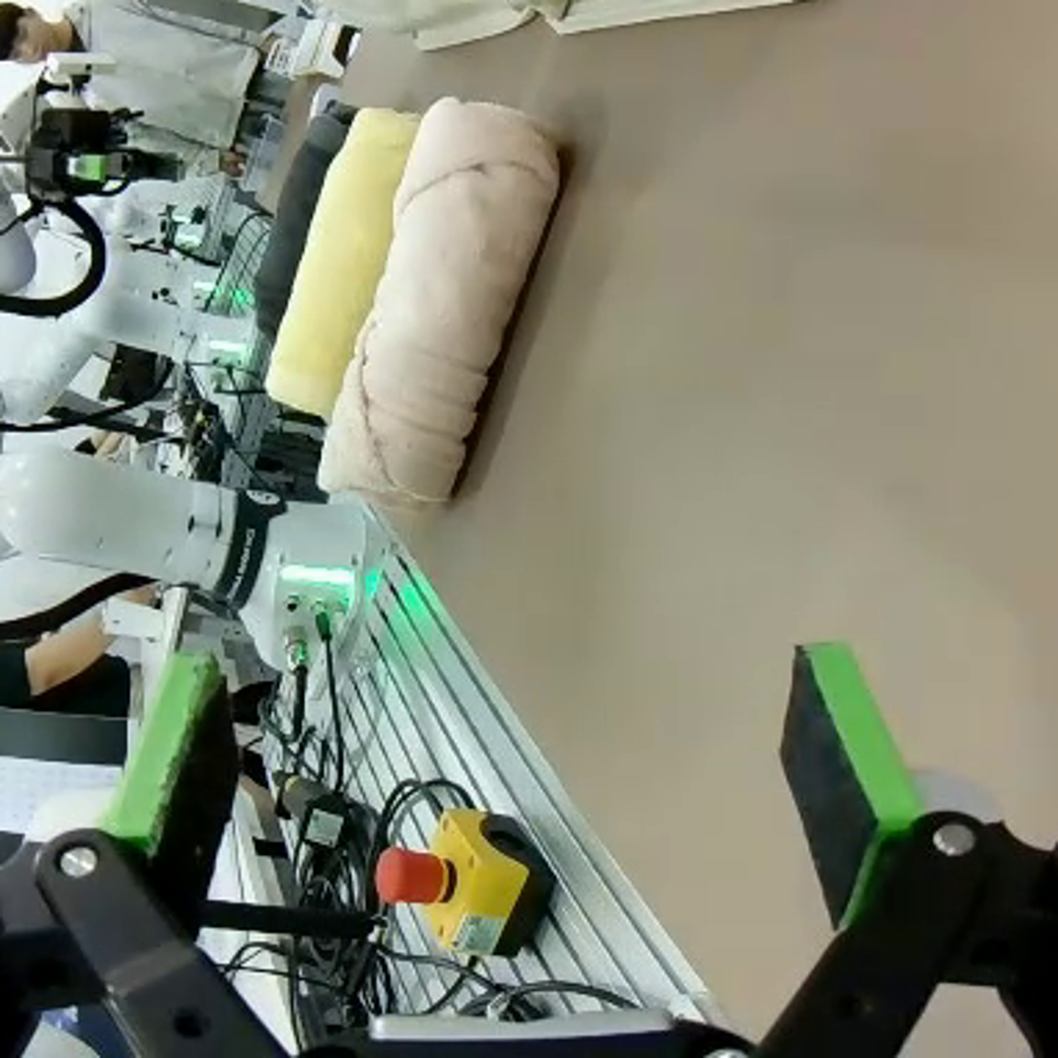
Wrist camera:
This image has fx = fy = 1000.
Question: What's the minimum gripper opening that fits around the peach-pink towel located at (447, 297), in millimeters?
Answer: The peach-pink towel located at (447, 297): about 71 mm.

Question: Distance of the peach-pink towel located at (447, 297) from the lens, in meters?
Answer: It's about 0.486 m away.

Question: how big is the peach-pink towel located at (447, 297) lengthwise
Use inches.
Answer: It's 8.4 in long.

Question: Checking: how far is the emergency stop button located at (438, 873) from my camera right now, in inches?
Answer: That's 23.7 in.

